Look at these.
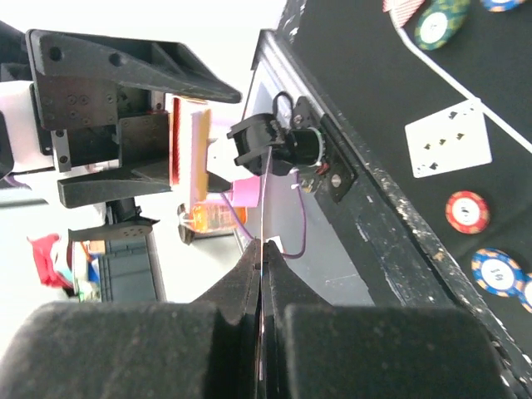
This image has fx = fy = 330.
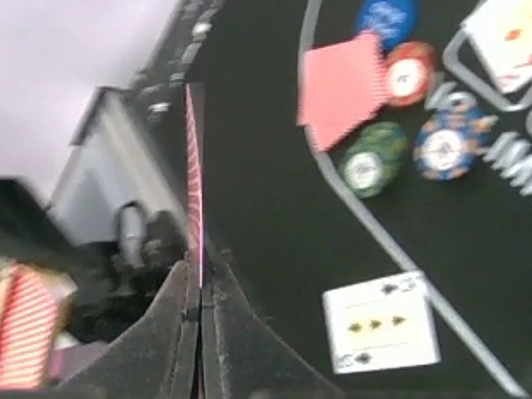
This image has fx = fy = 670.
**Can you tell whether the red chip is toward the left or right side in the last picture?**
right

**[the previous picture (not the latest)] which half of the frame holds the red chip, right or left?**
right

